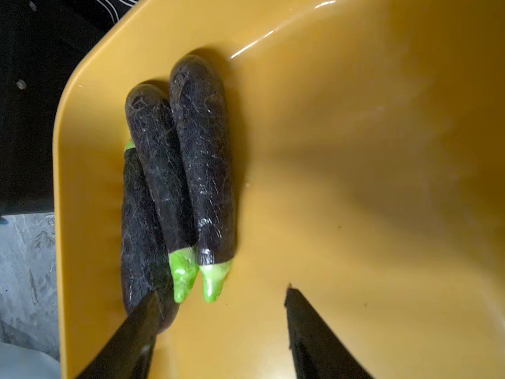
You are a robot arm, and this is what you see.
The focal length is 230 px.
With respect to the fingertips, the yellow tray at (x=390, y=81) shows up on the right side of the frame.
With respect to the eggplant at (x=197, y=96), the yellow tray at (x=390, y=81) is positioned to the right in the frame.
